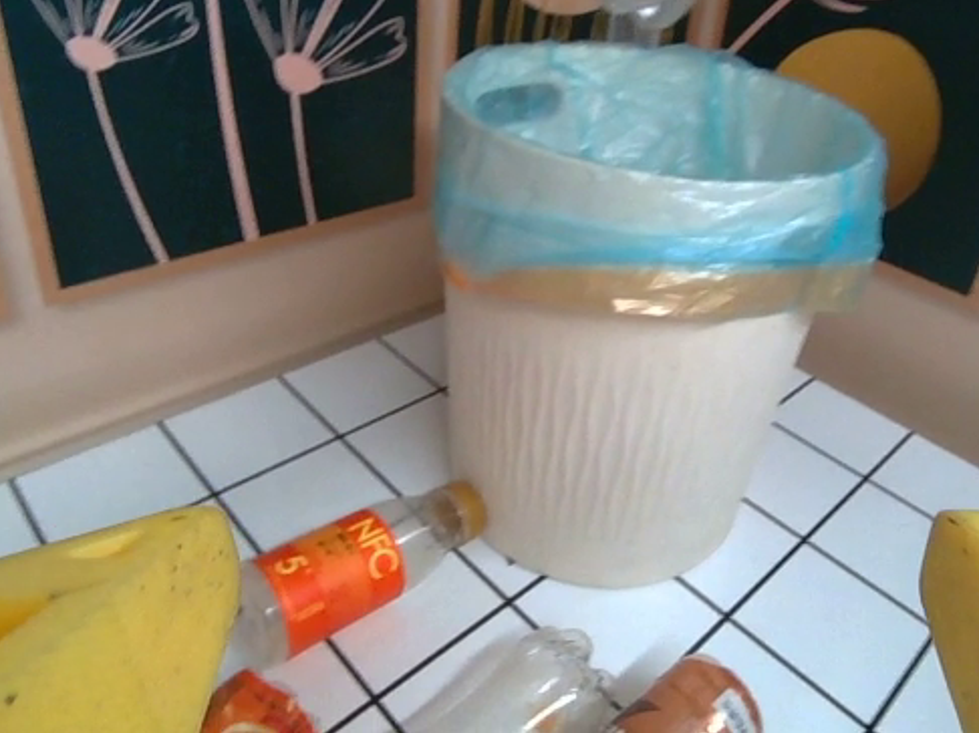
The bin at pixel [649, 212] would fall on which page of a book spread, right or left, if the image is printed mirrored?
left
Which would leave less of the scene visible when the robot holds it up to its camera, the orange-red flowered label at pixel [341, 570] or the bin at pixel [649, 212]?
the bin
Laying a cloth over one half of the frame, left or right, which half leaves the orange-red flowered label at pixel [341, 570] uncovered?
right
